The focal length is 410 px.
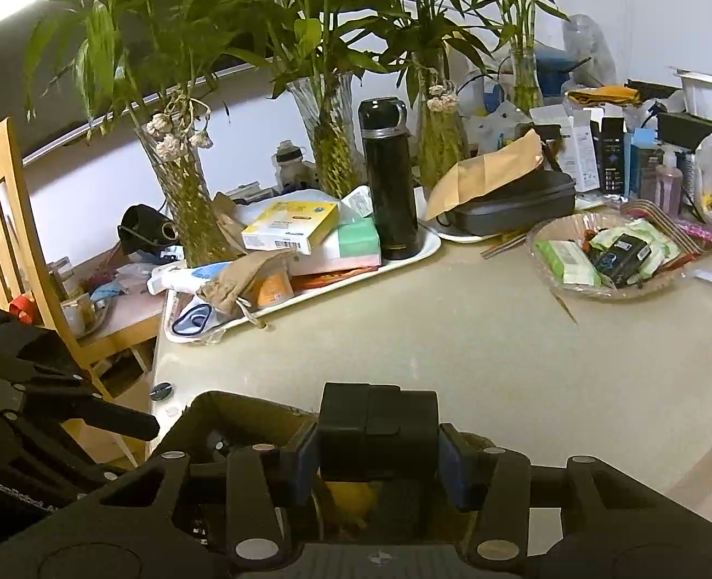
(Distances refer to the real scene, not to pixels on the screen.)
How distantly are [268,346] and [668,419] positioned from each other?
0.448 m

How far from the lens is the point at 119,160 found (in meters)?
0.998

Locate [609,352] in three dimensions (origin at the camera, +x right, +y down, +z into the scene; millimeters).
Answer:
(263, 60, 365)

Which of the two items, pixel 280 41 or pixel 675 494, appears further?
pixel 280 41

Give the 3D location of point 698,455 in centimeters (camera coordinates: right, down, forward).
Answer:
(28.8, 13.1, 23.4)

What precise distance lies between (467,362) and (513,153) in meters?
0.357

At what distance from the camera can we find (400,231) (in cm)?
60.0

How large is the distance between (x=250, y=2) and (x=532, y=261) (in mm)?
567

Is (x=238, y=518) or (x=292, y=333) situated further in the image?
(x=292, y=333)

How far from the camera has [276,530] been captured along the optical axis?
0.191 ft

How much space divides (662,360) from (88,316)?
1.089m

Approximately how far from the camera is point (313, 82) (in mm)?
592

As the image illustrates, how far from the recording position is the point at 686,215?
0.530 meters

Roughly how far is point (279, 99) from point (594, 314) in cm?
101.3

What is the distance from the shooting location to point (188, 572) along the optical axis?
0.143 ft

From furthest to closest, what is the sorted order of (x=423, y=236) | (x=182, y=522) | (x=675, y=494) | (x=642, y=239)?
1. (x=423, y=236)
2. (x=642, y=239)
3. (x=675, y=494)
4. (x=182, y=522)

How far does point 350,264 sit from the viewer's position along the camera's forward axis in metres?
0.587

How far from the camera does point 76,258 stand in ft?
3.419

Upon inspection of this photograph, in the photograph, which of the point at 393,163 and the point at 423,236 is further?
the point at 423,236

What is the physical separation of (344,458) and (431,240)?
1.783ft

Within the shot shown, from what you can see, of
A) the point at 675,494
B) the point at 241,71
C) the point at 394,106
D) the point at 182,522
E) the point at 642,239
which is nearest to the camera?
the point at 182,522

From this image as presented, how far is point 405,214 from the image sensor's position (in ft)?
1.943

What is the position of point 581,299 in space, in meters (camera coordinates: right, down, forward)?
(0.275, 0.007, 0.450)
